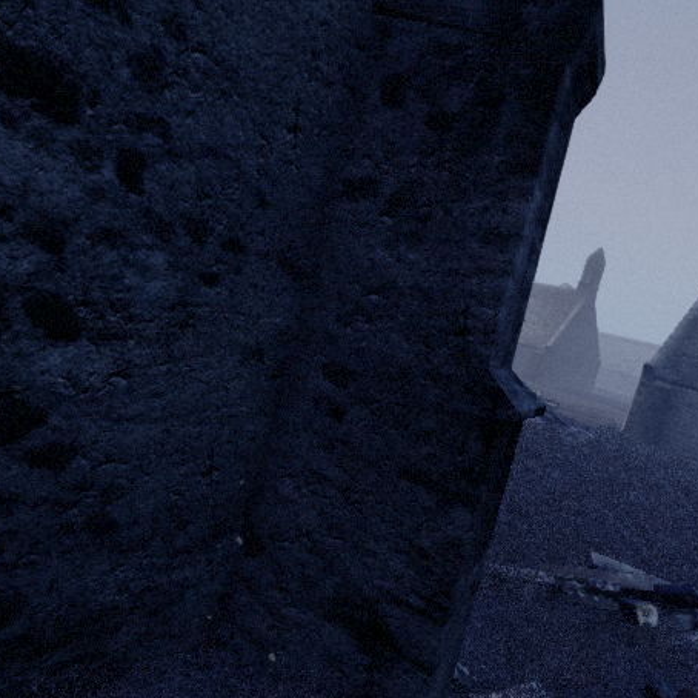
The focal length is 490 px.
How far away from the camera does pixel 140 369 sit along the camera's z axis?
7.33 feet

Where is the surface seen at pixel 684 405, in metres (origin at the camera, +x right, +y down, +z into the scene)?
(14.00, 2.36, 19.69)

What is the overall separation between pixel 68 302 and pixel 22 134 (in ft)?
1.95

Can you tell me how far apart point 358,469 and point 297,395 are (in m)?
0.54

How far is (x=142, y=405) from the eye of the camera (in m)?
2.28

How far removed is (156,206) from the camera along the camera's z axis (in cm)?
211

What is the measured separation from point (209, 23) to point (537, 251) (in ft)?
6.19

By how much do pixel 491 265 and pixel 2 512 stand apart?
2.30 meters

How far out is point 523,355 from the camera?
41476 millimetres

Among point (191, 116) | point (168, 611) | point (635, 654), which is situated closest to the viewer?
point (191, 116)

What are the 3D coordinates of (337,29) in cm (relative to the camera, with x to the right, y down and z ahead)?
(-5, -158, 247)

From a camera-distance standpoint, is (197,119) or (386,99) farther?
(386,99)

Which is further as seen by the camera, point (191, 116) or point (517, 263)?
point (517, 263)

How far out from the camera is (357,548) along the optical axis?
2568mm

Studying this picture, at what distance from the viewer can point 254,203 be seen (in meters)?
2.40

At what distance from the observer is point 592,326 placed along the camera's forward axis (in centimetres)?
4579

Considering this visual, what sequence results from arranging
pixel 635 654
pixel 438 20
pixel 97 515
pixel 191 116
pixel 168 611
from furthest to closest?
pixel 635 654
pixel 168 611
pixel 438 20
pixel 97 515
pixel 191 116

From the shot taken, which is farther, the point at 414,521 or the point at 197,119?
the point at 414,521

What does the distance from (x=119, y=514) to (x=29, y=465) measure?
0.48 meters

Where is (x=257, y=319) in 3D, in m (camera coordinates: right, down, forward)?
(-0.47, -0.15, 2.58)

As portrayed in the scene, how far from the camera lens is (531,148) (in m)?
2.22

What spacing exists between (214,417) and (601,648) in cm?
348

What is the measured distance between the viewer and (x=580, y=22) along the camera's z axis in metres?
2.12
